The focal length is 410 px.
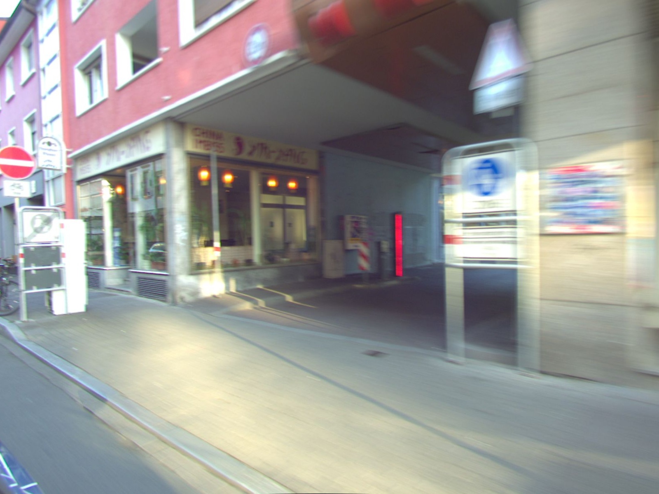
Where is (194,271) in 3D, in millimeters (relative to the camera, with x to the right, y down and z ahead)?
(-2942, 531, 8915)

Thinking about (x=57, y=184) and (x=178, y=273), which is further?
(x=57, y=184)

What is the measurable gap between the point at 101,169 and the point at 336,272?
7073mm

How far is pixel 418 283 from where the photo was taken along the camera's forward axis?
1198cm

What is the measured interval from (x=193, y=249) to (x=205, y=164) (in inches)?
82.8

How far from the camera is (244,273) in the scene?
9887 mm

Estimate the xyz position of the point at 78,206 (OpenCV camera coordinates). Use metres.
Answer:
(-7.72, -1.19, 12.46)

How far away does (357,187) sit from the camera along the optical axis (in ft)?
43.7

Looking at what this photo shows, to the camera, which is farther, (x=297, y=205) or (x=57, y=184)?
(x=297, y=205)

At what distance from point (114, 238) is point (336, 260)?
6474 mm

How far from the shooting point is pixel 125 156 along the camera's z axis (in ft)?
33.3

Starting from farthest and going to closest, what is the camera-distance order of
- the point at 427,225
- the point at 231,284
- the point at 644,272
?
the point at 427,225, the point at 231,284, the point at 644,272

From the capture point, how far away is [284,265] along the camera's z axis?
10.9 meters

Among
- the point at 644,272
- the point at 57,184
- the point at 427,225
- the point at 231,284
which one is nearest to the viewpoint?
the point at 644,272

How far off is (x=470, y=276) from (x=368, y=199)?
4114 millimetres

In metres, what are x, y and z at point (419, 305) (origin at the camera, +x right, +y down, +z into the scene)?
(1.77, 1.11, 8.11)

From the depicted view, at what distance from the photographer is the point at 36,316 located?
26.0ft

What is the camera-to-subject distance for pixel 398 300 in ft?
28.9

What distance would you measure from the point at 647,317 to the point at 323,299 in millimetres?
6385

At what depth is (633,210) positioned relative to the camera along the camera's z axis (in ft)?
11.2

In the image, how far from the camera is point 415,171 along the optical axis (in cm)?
1605

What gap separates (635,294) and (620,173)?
3.21 ft

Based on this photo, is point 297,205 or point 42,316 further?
point 297,205
